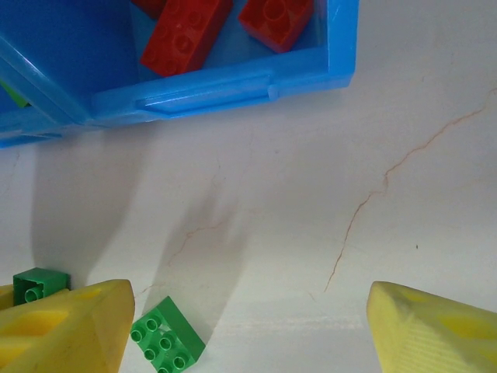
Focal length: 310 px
If the studs-up green brick at [169, 343] were moved to the other side of the red lego at [276, 22], which way would it travel in the picture, right or left?
Answer: right
If a cursor moved straight across the picture from right to left, would it pass the studs-up green brick at [169, 343] before the red lego at [276, 22]?
Answer: no
